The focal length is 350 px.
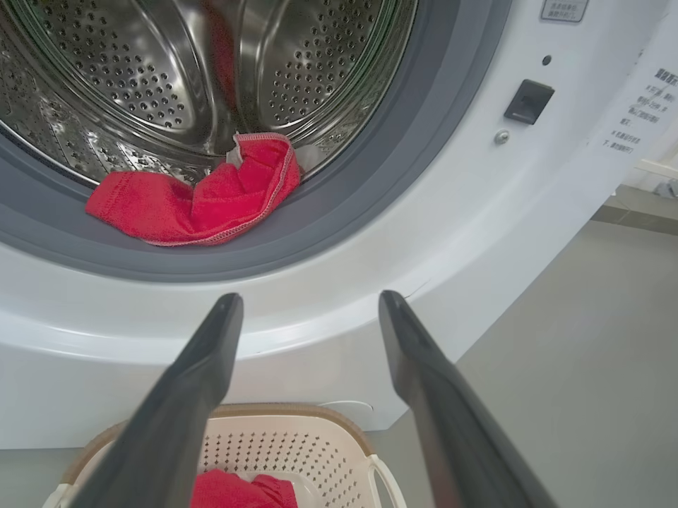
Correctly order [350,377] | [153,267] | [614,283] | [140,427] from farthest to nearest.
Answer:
1. [614,283]
2. [350,377]
3. [153,267]
4. [140,427]

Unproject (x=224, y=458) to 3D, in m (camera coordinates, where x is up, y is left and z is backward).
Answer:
(-0.247, 0.135, -0.386)

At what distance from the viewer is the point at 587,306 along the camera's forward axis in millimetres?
978

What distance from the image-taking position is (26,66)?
0.39 meters

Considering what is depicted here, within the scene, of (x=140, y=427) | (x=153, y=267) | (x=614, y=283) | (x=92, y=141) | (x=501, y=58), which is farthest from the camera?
(x=614, y=283)

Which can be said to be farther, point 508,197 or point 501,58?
point 508,197

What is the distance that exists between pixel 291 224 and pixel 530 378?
0.69m

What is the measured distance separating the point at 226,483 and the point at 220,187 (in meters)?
0.34

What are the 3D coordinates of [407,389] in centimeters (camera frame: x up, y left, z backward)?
(-3.2, -1.6, -8.0)

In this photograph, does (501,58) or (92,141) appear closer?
(501,58)

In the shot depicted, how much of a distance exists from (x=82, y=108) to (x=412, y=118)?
486 millimetres

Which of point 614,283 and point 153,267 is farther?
point 614,283

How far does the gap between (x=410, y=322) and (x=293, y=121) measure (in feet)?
1.74

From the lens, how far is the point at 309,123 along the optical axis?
562 mm

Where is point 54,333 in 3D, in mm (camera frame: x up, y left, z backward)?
(-61, 218, -239)

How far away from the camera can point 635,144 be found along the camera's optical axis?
0.23 metres

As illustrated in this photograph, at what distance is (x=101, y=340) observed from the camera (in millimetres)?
256

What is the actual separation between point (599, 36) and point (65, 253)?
0.34 metres

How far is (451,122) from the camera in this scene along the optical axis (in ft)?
0.68

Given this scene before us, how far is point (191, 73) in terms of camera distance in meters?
0.47

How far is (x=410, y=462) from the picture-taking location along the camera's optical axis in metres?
0.49

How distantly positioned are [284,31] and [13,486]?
2.145 feet

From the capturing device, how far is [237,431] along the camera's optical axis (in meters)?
0.36
